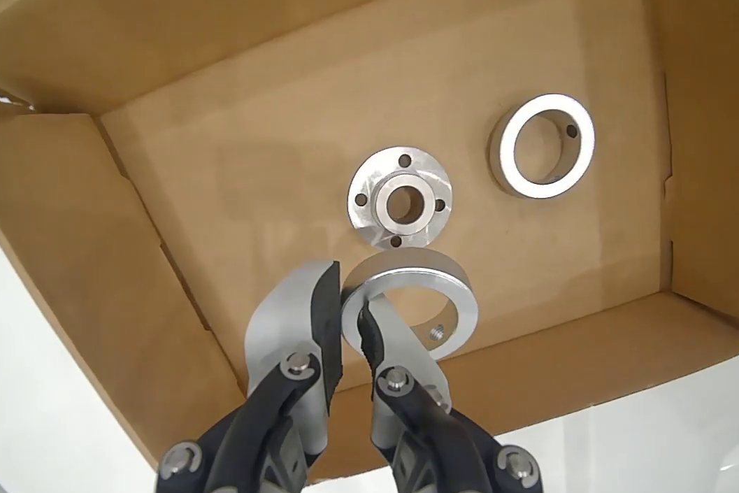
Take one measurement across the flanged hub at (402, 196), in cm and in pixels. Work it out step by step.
Real size ~ 5.6 cm
Edge pixels: (347, 200), (452, 194)
Size in the image = sqrt((452 - 347)**2 + (200 - 194)**2) = 105 px
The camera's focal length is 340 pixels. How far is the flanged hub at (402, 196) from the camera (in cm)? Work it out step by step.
Distance = focal length * real size / size in the image = 340 * 5.6 / 105 = 18.1 cm
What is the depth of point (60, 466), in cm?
25.2
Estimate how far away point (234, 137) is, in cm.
17.4
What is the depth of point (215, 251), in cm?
19.3
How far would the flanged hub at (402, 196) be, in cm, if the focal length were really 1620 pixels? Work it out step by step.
Distance = focal length * real size / size in the image = 1620 * 5.6 / 105 = 86.4 cm
